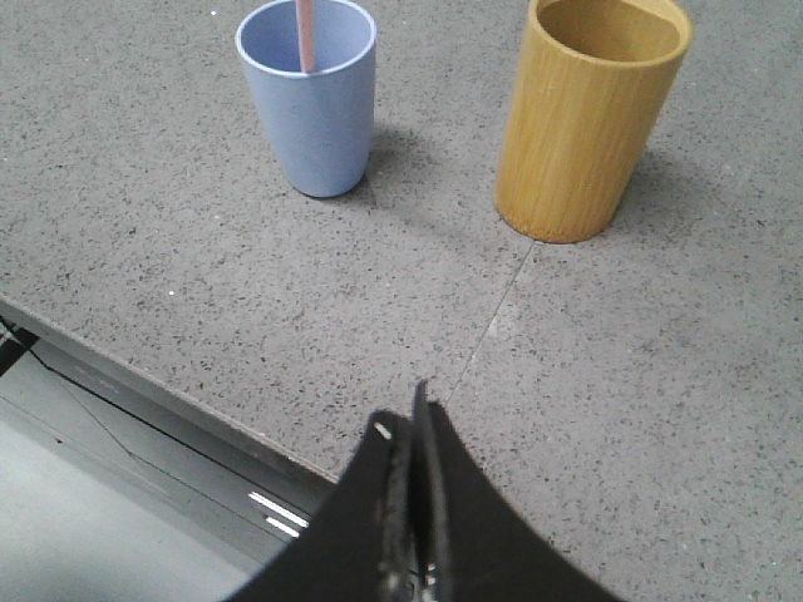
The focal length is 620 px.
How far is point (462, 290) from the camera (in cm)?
37.4
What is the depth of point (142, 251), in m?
0.392
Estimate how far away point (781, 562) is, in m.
0.284
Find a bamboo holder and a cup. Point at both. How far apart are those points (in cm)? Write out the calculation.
Bamboo holder: at (615, 43), depth ≈ 35.5 cm
Cup: at (316, 116), depth ≈ 34.8 cm
Difference in the image plane ≈ 17.5 cm
Depth difference = 35.5 − 34.8 = 0.7 cm
Straight-line distance = √(difference in the image plane² + depth difference²) = √(17.5² + 0.7²) = 17.5 cm
